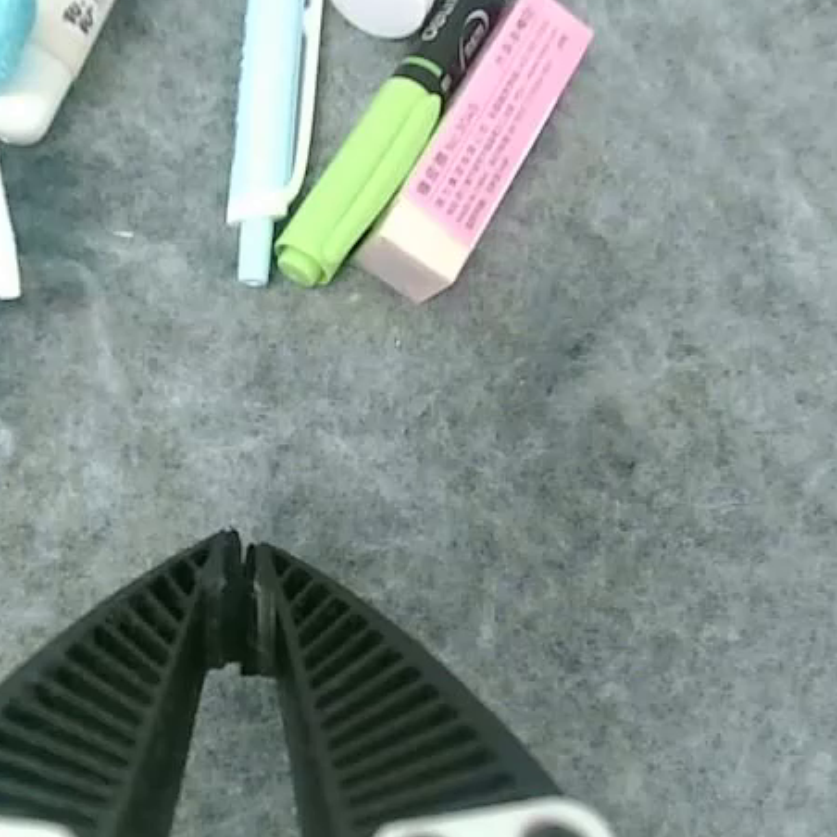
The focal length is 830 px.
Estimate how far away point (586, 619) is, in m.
0.149
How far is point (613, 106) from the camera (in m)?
0.163
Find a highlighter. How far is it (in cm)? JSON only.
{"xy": [376, 162], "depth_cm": 14.3}
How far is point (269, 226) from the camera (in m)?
0.142
